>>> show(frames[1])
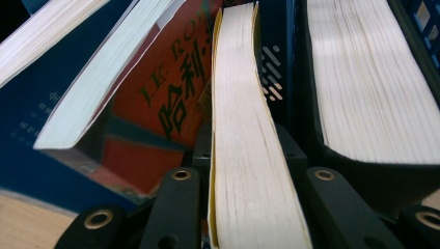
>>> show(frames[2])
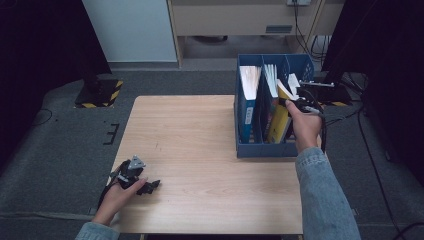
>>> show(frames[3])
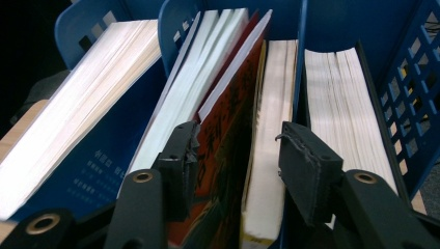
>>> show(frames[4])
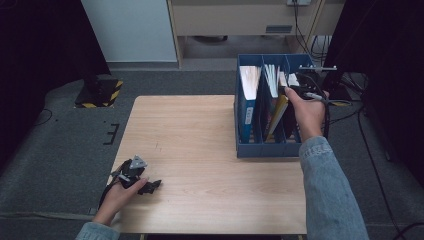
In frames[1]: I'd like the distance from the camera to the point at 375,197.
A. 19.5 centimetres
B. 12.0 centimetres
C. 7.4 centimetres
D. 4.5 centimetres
C. 7.4 centimetres
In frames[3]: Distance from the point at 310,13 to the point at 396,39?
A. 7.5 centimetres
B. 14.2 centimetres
A. 7.5 centimetres
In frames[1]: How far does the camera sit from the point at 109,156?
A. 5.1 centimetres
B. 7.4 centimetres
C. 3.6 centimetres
B. 7.4 centimetres
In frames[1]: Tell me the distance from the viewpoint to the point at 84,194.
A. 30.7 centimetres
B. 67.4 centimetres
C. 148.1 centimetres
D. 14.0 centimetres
D. 14.0 centimetres
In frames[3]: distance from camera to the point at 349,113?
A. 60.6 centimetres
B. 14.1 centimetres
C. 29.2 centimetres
B. 14.1 centimetres
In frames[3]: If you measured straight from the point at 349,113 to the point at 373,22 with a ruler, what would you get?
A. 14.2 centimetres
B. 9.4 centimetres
B. 9.4 centimetres
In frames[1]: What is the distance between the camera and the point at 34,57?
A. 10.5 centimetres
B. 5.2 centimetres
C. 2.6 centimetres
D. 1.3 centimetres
A. 10.5 centimetres
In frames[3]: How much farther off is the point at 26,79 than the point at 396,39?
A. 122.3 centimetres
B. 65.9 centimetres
A. 122.3 centimetres
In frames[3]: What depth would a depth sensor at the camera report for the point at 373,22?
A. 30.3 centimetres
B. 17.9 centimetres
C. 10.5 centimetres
B. 17.9 centimetres
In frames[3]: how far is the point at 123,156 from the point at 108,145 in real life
1.9 centimetres
